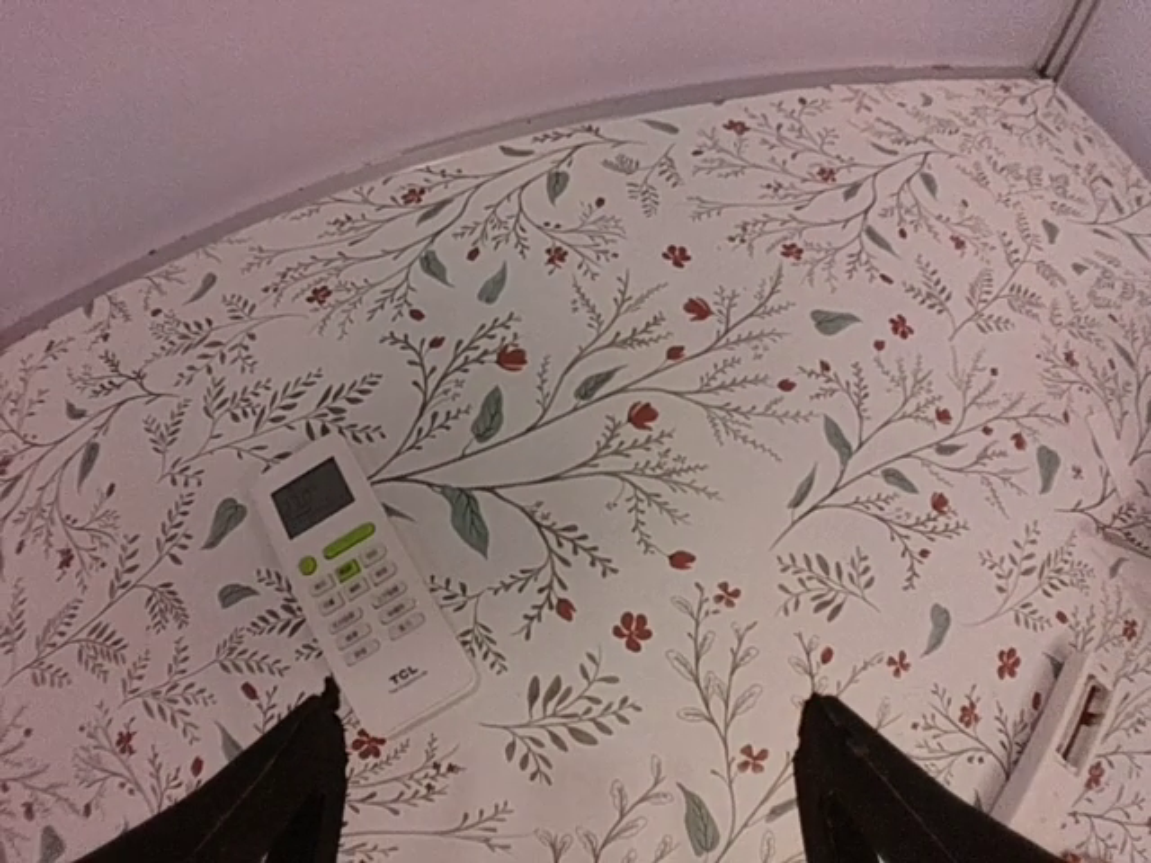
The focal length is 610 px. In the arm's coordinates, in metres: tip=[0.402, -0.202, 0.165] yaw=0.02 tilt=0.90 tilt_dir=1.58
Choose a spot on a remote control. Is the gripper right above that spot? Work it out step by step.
Remote control: pixel (401, 666)
Going straight down, the gripper lands at: (570, 715)
Error right in the picture ≈ -0.071 m
Error up in the picture ≈ 0.018 m
Picture right, in the arm's axes = (cos(yaw), sin(yaw)) = (cos(0.02), sin(0.02)) = (1.000, 0.020)
Picture up, in the arm's axes = (-sin(yaw), cos(yaw)) = (-0.020, 1.000)
Move = error right · picture right + error up · picture up = -0.071 · (1.000, 0.020) + 0.018 · (-0.020, 1.000) = (-0.071, 0.017) m
New position = tip + move = (0.402, -0.202) + (-0.071, 0.017) = (0.331, -0.185) m
Length of the move = √((-0.071)² + 0.017²) = 0.073 m
Lined up (within 0.02 m)? 0.073 ≥ 0.02, so no
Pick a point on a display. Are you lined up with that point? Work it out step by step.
Display: pixel (317, 493)
Going straight down, the gripper lands at: (570, 715)
Error right in the picture ≈ -0.118 m
Error up in the picture ≈ 0.094 m
Picture right, in the arm's axes = (cos(yaw), sin(yaw)) = (cos(0.02), sin(0.02)) = (1.000, 0.020)
Picture up, in the arm's axes = (-sin(yaw), cos(yaw)) = (-0.020, 1.000)
Move = error right · picture right + error up · picture up = -0.118 · (1.000, 0.020) + 0.094 · (-0.020, 1.000) = (-0.120, 0.092) m
New position = tip + move = (0.402, -0.202) + (-0.120, 0.092) = (0.282, -0.110) m
Length of the move = √((-0.120)² + 0.092²) = 0.151 m
Lined up (within 0.02 m)? 0.151 ≥ 0.02, so no
